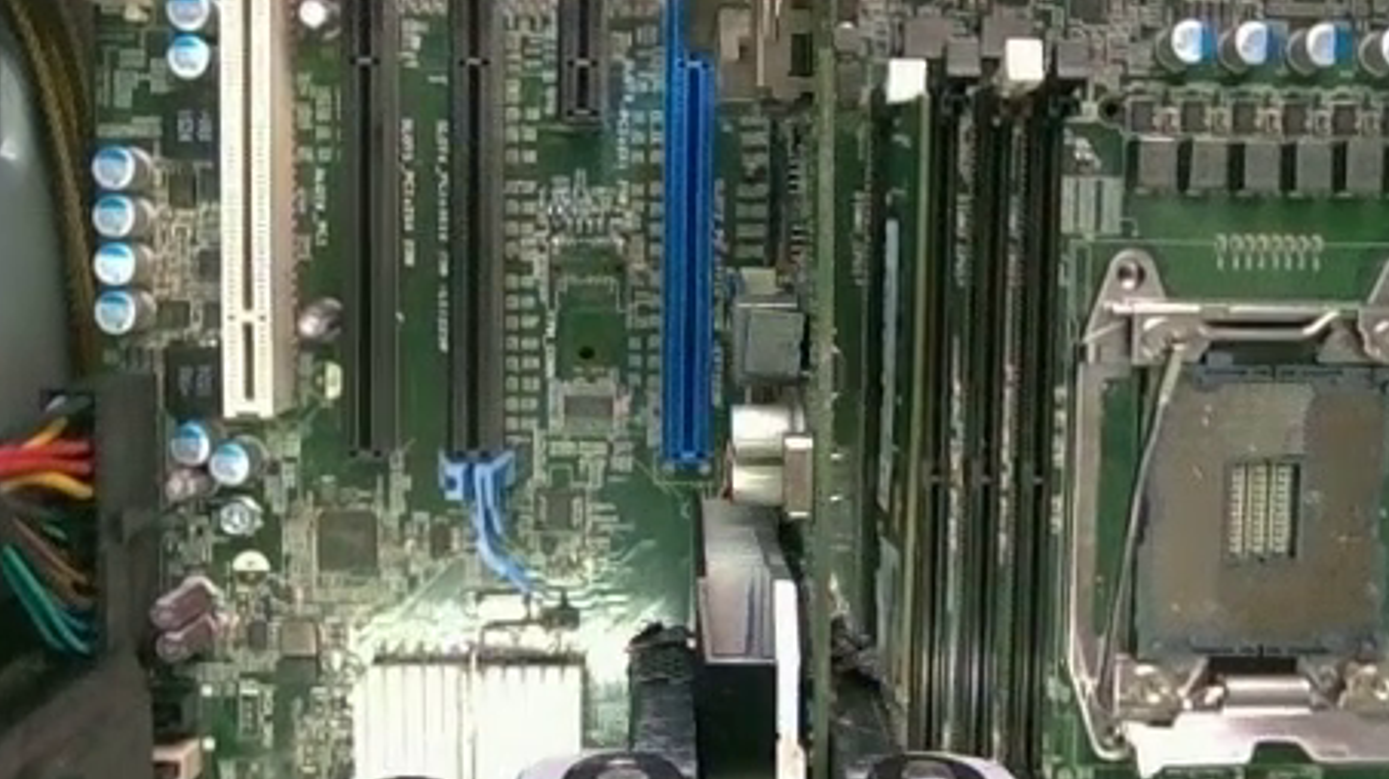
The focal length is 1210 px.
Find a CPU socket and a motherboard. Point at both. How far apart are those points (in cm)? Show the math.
CPU socket: at (1258, 575), depth ≈ 24.1 cm
Motherboard: at (1074, 283), depth ≈ 23.8 cm
Offset in the image plane ≈ 7.0 cm
Depth offset = 24.1 - 23.8 = 0.3 cm
Distance = √(offset in the image plane² + depth offset²) = √(7.0² + 0.3²) = 7.0 cm
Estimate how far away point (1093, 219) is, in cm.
23.7
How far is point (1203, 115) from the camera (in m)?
0.236
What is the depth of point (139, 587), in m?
0.224
